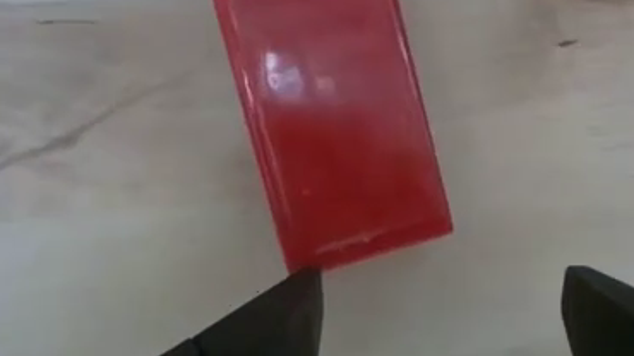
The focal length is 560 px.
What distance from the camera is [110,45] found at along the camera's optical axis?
0.416 feet

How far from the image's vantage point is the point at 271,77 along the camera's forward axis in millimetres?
112

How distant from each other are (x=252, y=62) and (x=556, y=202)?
0.079 metres

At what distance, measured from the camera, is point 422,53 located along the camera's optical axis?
13.0 centimetres

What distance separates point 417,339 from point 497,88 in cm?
6.4

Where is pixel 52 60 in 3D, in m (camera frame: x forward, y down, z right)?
(0.126, -0.025, -0.055)

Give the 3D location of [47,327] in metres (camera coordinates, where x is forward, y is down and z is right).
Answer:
(0.126, 0.032, -0.057)

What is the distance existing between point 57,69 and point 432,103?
0.082 meters

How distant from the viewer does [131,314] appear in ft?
0.416

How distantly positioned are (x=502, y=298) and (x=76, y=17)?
115 mm

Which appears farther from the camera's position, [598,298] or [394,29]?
[394,29]

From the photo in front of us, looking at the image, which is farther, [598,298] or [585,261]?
[585,261]

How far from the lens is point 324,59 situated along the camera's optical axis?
0.112 metres

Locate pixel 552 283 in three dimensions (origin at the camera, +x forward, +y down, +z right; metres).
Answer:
(0.130, 0.026, 0.059)

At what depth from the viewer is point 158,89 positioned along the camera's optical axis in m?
0.127

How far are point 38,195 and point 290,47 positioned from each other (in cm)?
6.3

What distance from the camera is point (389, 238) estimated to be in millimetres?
113

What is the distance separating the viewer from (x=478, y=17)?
130 millimetres

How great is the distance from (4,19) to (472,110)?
103 mm

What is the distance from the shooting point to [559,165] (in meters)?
0.131
